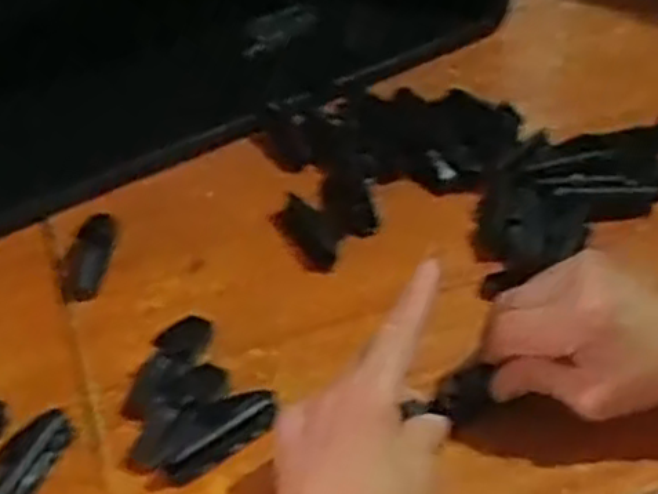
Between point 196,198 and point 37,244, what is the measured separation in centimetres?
11.9

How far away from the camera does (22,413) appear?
545mm

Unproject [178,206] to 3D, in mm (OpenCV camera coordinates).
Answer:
(-111, -30, 693)

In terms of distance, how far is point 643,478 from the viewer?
500 mm

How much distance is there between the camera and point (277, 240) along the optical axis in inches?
25.41

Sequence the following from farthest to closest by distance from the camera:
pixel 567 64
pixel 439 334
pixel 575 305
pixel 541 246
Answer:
pixel 567 64 > pixel 541 246 > pixel 439 334 > pixel 575 305

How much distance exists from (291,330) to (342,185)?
0.141 meters

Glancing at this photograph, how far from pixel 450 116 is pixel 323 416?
382mm

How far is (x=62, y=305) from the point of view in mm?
607

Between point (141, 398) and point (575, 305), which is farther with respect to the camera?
point (141, 398)

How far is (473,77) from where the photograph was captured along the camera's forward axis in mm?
861

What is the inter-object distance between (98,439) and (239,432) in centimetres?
8.1

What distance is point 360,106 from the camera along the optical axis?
0.748 meters

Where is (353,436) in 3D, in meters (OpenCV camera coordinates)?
(0.011, 0.088, 0.432)

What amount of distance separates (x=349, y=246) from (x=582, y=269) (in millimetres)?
185

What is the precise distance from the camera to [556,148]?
732mm

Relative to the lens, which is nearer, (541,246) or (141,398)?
(141,398)

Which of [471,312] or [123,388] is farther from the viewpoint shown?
[471,312]

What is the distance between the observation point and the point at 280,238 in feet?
2.126

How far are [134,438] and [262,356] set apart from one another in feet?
0.301

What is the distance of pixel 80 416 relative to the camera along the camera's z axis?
540mm

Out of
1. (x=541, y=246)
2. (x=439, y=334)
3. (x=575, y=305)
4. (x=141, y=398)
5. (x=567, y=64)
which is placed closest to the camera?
(x=575, y=305)

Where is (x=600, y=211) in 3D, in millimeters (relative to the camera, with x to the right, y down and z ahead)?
(194, -25, 668)
